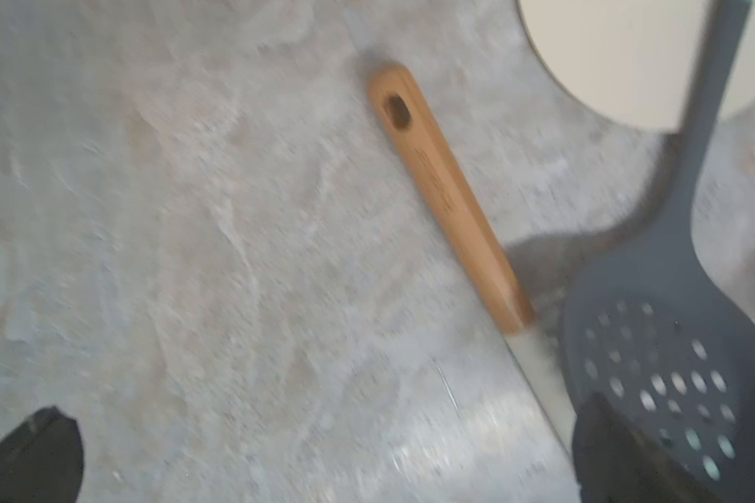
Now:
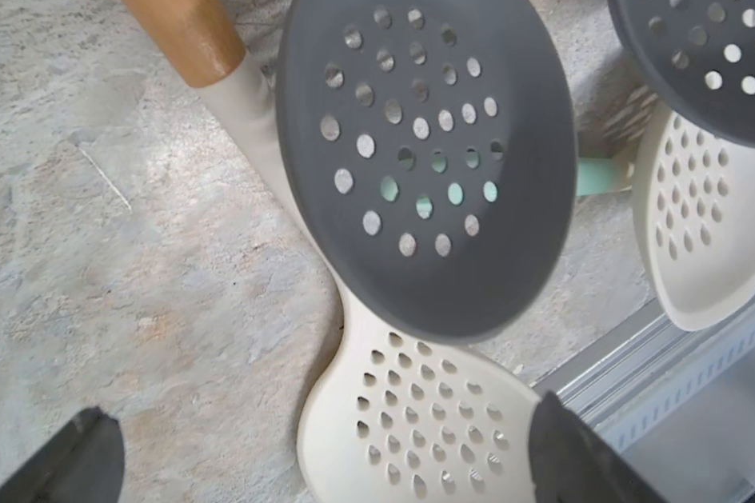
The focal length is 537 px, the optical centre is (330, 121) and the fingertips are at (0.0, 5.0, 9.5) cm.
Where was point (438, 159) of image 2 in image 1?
[675, 408]
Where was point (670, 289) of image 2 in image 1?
out of view
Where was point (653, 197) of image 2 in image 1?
out of view
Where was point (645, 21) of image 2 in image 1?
out of view
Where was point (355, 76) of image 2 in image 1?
[608, 343]
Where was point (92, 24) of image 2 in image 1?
[453, 295]
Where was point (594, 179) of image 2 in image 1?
out of view
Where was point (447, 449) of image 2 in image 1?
out of view
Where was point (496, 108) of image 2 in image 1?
[724, 386]
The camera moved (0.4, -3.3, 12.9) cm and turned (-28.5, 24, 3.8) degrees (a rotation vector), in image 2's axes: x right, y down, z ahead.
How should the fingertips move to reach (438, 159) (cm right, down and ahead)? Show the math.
In image 1: (675, 408)
Lens distortion: small, but non-square pixels can throw off triangulation
Estimated depth ≈ 15.5 cm
Right of the camera = (x - centre x) × depth / focal length = (438 - 330) × 15.5 / 537 = 3.1 cm
Down from the camera = (y - centre y) × depth / focal length = (159 - 121) × 15.5 / 537 = 1.1 cm
From the fingertips = (right, down, depth) - fingertips = (3.1, 1.1, 15.5) - (0.0, 5.0, 9.5) = (3.1, -3.9, 6.0) cm
Between the fingers? no
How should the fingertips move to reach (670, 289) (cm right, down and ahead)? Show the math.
In image 1: out of view, so can't triangulate
Estimated depth ≈ 22.3 cm
Right of the camera ≈ 14.2 cm
Down from the camera ≈ 6.5 cm
From the fingertips = (right, down, depth) - fingertips = (14.2, 6.5, 22.3) - (0.0, 5.0, 9.5) = (14.2, 1.5, 12.8) cm
Between the fingers? no
